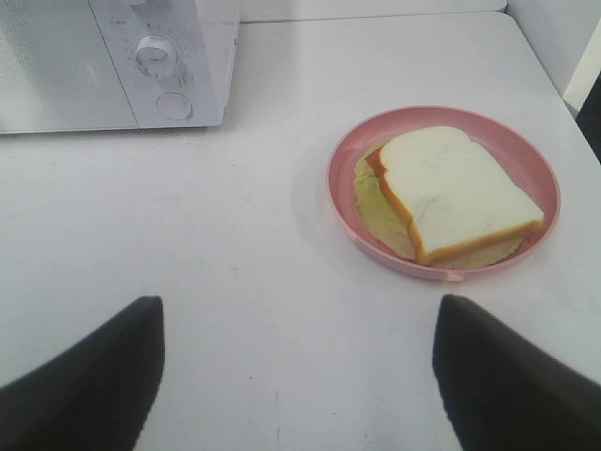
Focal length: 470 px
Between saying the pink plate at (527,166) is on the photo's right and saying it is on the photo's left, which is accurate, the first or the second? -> the first
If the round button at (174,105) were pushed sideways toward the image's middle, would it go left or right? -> right
